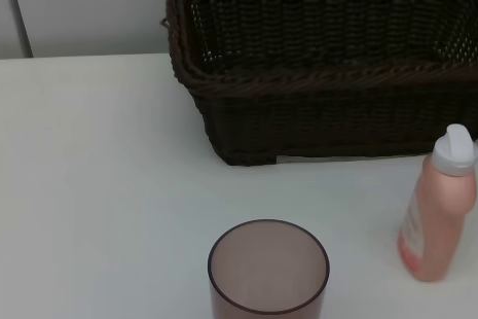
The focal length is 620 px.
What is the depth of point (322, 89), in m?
0.469
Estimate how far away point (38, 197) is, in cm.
52.1
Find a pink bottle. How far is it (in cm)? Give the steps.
Location: (445, 192)
Opposite edges: (414, 193), (467, 211)
Size in pixels = √((467 - 414)² + (211 - 193)²) = 56 px
Physical size ≈ 4.0 cm
Depth = focal length × physical size / size in pixels = 620 × 4.0 / 56 = 44.3 cm
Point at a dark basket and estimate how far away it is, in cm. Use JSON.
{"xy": [287, 77], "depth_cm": 46.8}
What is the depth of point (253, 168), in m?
0.551
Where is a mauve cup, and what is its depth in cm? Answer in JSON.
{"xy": [268, 267], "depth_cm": 40.0}
